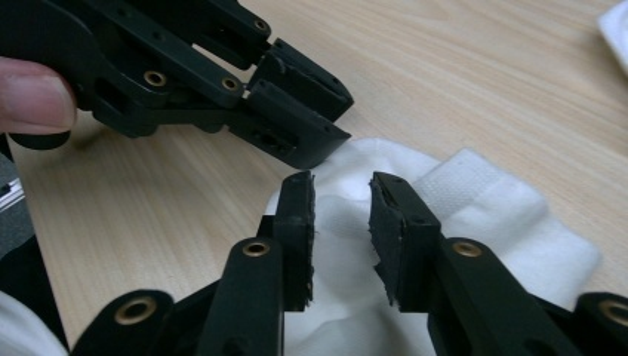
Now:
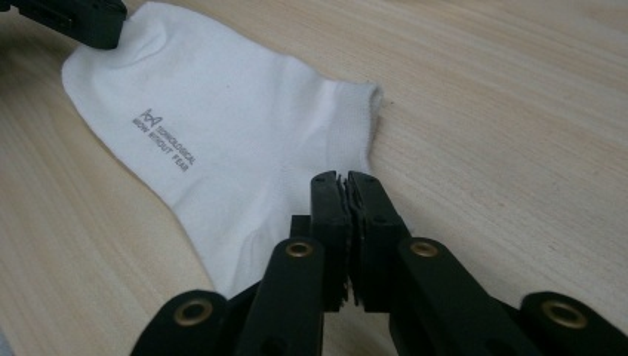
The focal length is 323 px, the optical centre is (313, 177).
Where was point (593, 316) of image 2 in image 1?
on the gripper
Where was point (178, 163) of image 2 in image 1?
out of view
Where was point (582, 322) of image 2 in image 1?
on the gripper
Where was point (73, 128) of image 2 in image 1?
hidden
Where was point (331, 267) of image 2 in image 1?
on the gripper
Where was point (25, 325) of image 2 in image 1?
out of view
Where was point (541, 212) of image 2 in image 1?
out of view
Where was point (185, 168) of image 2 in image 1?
out of view
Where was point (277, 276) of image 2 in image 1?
on the gripper
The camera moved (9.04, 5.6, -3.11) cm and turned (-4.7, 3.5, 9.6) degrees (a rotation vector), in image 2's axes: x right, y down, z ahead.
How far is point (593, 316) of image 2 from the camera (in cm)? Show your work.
Match in image 1: it moves with the camera, so can't triangulate
Estimated depth ≈ 5.4 cm
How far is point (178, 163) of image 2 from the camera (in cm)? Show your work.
Match in image 1: out of view, so can't triangulate
Estimated depth ≈ 13.7 cm
